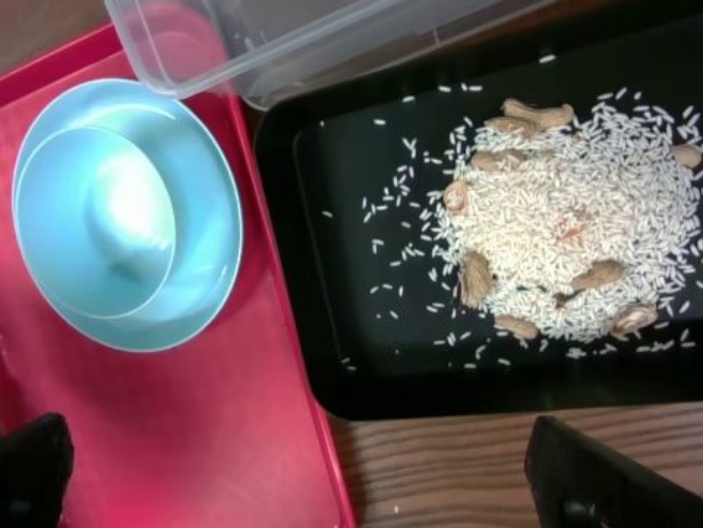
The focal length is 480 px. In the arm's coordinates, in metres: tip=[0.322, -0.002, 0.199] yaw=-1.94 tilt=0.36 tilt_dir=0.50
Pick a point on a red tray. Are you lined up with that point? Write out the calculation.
Red tray: pixel (196, 418)
Spot straight below the gripper: (395, 257)
Error right in the image: about -0.143 m
Error up in the image: about -0.134 m
Image right, in the arm's axes = (cos(yaw), sin(yaw)) = (cos(-1.94), sin(-1.94)) = (-0.361, -0.933)
Image up, in the arm's axes = (-sin(yaw), cos(yaw)) = (0.933, -0.361)
Move = error right * image right + error up * image up = -0.143 * (-0.361, -0.933) + (-0.134) * (0.933, -0.361) = (-0.073, 0.182) m
New position = tip + move = (0.322, -0.002) + (-0.073, 0.182) = (0.249, 0.180) m
Distance to move = sqrt((-0.073)^2 + 0.182^2) = 0.196 m
Lined up (within 0.02 m)? 0.196 >= 0.02, so no
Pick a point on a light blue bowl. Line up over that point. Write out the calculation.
Light blue bowl: pixel (113, 104)
Spot straight below the gripper: (395, 257)
Error right in the image: about -0.187 m
Error up in the image: about 0.094 m
Image right, in the arm's axes = (cos(yaw), sin(yaw)) = (cos(-1.94), sin(-1.94)) = (-0.361, -0.933)
Image up, in the arm's axes = (-sin(yaw), cos(yaw)) = (0.933, -0.361)
Move = error right * image right + error up * image up = -0.187 * (-0.361, -0.933) + 0.094 * (0.933, -0.361) = (0.155, 0.141) m
New position = tip + move = (0.322, -0.002) + (0.155, 0.141) = (0.477, 0.139) m
Distance to move = sqrt(0.155^2 + 0.141^2) = 0.210 m
Lined up to begin with (within 0.02 m)? 0.210 >= 0.02, so no
